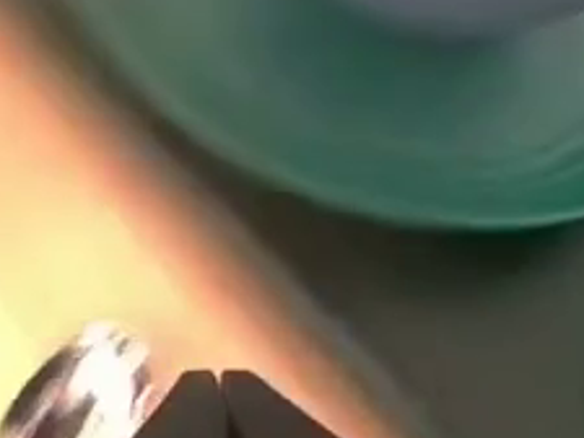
**Is point column 341, row 6 less than 71 centimetres out from the lens? Answer yes or no.**
yes

**Checking: how far is point column 572, row 231 from point column 24, row 356?**
18.1 centimetres

**Where along the depth axis is point column 24, row 356, counting from the camera?**
23.4 centimetres

